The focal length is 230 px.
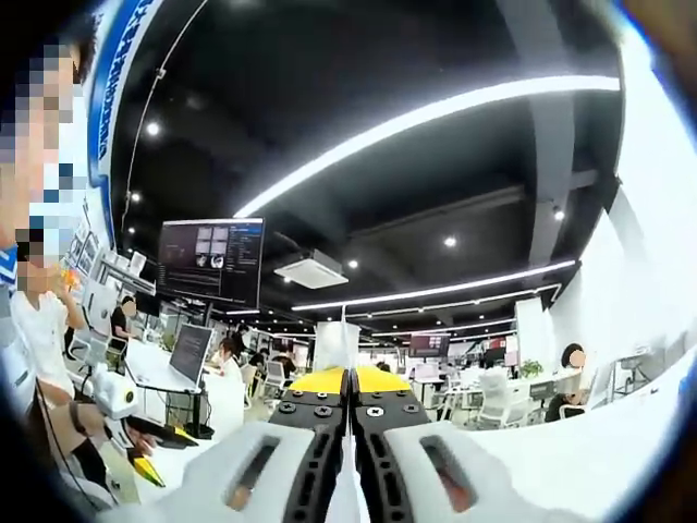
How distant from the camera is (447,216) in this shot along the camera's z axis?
2690mm

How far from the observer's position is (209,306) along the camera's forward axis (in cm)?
88.2

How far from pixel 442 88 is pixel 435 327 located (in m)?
5.731

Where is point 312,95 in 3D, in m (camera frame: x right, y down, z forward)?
(-0.316, -1.443, 1.542)

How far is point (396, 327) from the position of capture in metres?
5.742

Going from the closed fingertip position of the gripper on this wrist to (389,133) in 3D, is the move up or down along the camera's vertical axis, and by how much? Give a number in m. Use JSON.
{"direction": "up", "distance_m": 0.983}

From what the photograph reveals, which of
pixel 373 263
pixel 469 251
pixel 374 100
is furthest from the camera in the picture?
pixel 373 263

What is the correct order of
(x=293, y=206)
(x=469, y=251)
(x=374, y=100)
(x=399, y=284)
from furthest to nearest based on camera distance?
1. (x=399, y=284)
2. (x=469, y=251)
3. (x=293, y=206)
4. (x=374, y=100)

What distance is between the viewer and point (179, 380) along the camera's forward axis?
596 millimetres

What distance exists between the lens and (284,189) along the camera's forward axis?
205.2 centimetres

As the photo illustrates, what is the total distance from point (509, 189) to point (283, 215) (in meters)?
2.920

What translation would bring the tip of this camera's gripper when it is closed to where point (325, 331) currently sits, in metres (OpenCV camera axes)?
(-0.601, 1.581, 5.317)

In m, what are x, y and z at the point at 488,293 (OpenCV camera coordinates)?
(3.188, 0.656, 4.537)

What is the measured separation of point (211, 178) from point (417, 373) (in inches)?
145.52

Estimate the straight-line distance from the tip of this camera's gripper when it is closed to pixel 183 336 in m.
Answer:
1.058

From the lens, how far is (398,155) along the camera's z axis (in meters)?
2.097

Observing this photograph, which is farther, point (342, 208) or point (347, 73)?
point (342, 208)

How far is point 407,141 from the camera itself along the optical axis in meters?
1.937

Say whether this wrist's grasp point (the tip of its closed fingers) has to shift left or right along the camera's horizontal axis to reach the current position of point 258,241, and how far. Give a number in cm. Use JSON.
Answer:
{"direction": "left", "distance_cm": 36.0}

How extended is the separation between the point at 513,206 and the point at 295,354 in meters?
4.795

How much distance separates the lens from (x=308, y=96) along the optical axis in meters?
1.547

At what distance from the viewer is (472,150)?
1905mm

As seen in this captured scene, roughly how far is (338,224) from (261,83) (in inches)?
81.76

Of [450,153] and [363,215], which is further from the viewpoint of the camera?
[363,215]

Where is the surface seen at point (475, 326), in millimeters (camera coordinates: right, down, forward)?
(3282, 1596, 5177)

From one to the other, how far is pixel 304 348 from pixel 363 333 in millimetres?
1458

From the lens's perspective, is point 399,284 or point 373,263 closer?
point 373,263
